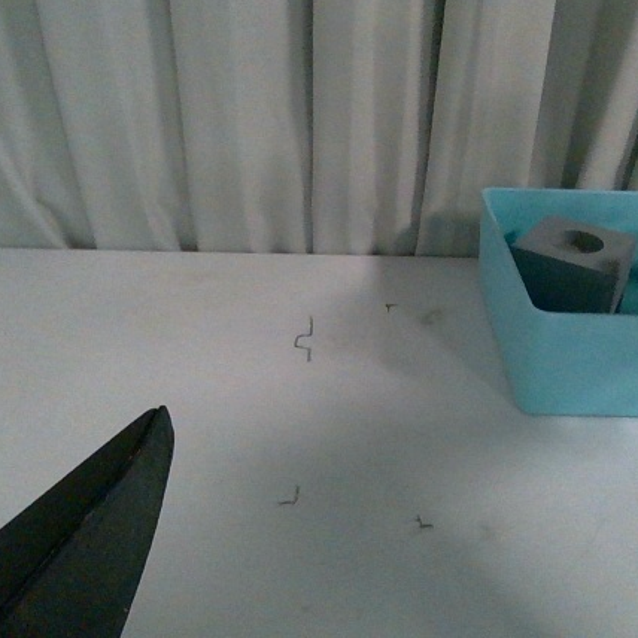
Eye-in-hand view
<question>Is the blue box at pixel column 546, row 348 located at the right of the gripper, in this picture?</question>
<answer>Yes</answer>
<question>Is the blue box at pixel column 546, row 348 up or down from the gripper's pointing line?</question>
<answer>Down.</answer>
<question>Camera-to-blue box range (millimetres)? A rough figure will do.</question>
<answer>About 430 mm.</answer>
